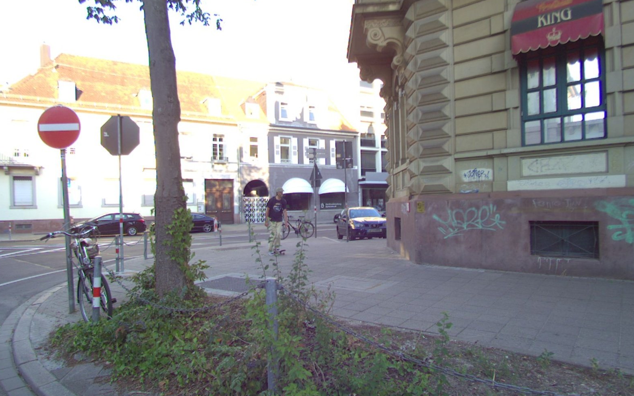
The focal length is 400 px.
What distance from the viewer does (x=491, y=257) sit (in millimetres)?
7031

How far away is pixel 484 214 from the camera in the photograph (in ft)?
23.3

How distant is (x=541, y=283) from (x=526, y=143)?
2.28 meters

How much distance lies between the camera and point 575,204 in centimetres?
635

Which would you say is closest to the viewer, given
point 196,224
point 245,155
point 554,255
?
point 196,224

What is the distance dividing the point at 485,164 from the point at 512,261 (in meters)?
1.66

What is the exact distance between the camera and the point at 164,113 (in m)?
4.47

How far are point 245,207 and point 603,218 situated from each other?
29625 mm

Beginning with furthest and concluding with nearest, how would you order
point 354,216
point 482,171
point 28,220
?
point 28,220
point 354,216
point 482,171

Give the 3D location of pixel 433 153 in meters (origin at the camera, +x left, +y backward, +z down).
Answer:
(-2.14, -7.66, -0.79)

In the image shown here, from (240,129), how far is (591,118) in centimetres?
2910

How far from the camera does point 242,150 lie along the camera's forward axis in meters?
33.7

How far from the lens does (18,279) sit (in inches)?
340

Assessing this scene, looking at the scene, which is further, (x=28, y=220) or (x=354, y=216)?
(x=28, y=220)

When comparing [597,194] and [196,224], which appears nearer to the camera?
[196,224]

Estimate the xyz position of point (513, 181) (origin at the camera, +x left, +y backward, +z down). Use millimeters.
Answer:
(-3223, -6933, -258)

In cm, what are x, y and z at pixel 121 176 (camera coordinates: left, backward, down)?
(1422, -2855, -153)

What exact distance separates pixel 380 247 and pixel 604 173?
6075 millimetres

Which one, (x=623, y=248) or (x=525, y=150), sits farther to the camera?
(x=525, y=150)

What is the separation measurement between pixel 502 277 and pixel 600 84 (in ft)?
10.6

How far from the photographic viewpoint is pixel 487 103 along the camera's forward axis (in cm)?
726

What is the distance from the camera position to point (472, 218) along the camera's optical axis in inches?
283

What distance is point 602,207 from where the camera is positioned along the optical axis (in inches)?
243
